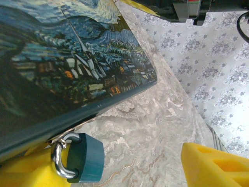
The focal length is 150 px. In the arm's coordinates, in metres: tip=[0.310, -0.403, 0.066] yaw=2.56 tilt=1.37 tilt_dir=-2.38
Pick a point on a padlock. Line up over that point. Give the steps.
Padlock: at (83, 162)
Spot straight below the gripper: (81, 171)
Error right in the picture ~ -0.025 m
Error up in the picture ~ -0.011 m, after correcting for the viewing angle (in raw pixels, the point is above the landing spot)
Picture right, in the arm's axes = (cos(yaw), sin(yaw)) = (cos(2.56), sin(2.56)) = (-0.836, 0.549)
Picture up, in the arm's axes = (-sin(yaw), cos(yaw)) = (-0.549, -0.836)
Move = error right * picture right + error up * picture up = -0.025 * (-0.836, 0.549) + (-0.011) * (-0.549, -0.836) = (0.027, -0.005) m
Target = tip + move = (0.310, -0.403) + (0.027, -0.005) = (0.337, -0.408) m
Length of the move = sqrt(0.027**2 + (-0.005)**2) = 0.027 m
Lined up already (within 0.02 m)? 0.027 >= 0.02, so no
